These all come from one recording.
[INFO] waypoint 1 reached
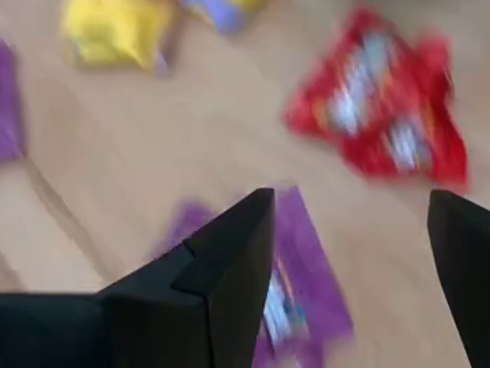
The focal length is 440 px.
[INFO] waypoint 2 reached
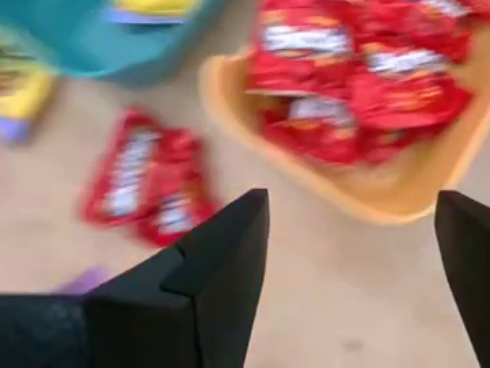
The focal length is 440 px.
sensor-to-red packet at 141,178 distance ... 28 cm
